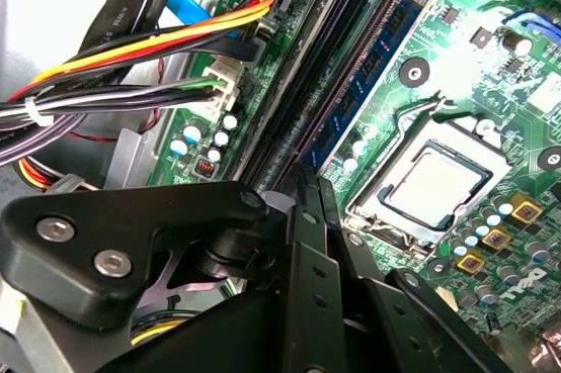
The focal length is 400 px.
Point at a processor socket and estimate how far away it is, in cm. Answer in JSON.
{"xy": [442, 168], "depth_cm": 17.7}
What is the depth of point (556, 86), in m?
0.158
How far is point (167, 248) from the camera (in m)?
0.097
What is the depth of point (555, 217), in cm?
19.2
